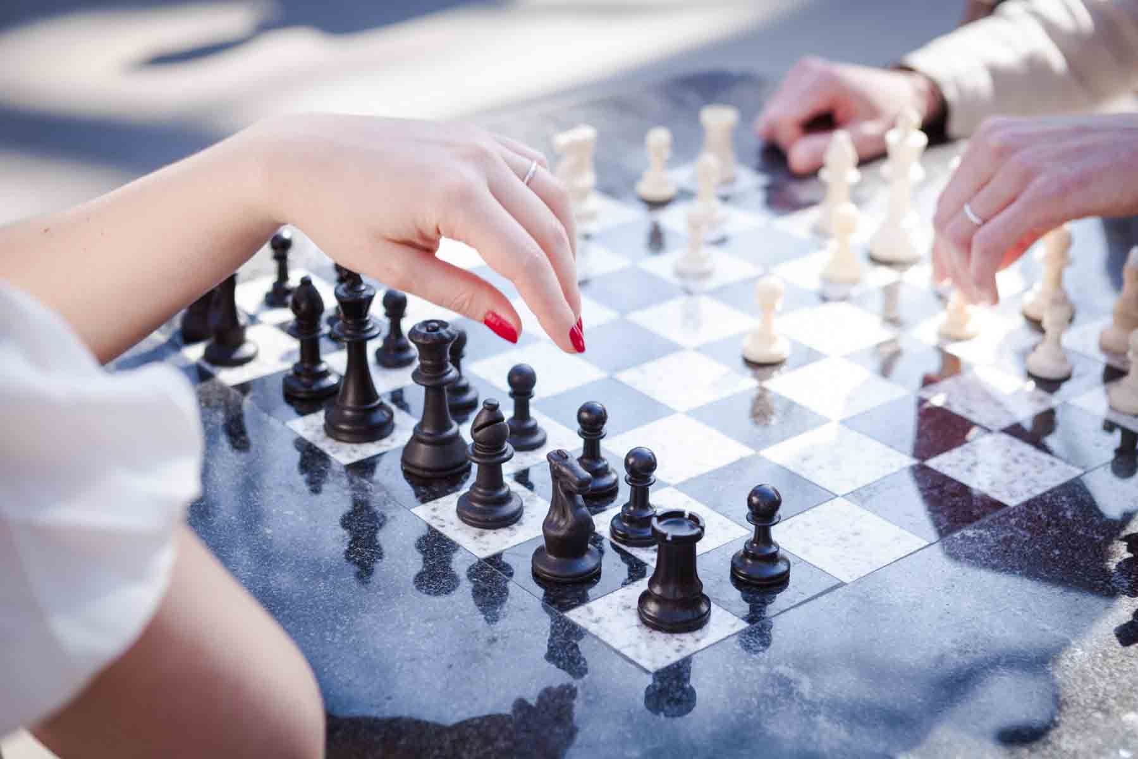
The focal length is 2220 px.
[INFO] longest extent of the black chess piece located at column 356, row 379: 0.1 m
